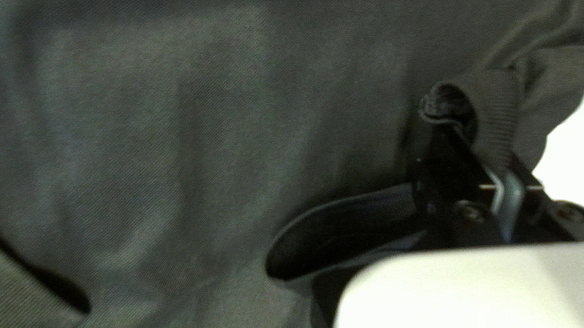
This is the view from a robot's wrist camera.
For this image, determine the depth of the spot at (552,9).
approx. 21.2 cm

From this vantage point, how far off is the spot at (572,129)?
approx. 27.9 cm

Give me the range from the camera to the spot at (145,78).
approx. 15.2 cm

